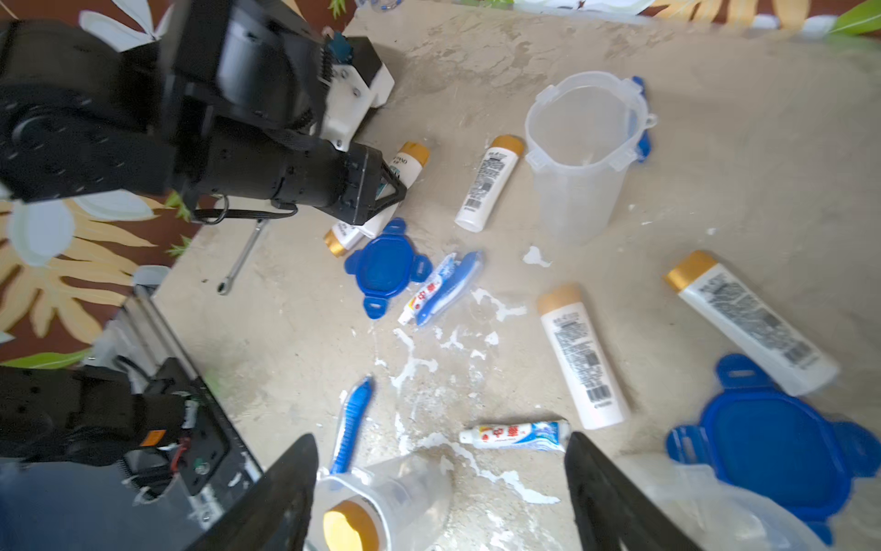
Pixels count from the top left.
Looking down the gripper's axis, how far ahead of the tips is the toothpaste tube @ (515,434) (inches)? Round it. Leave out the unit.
5
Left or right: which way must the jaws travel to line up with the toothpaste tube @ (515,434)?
right
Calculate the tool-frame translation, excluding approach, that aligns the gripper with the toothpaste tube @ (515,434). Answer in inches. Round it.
right by 3, then down by 6
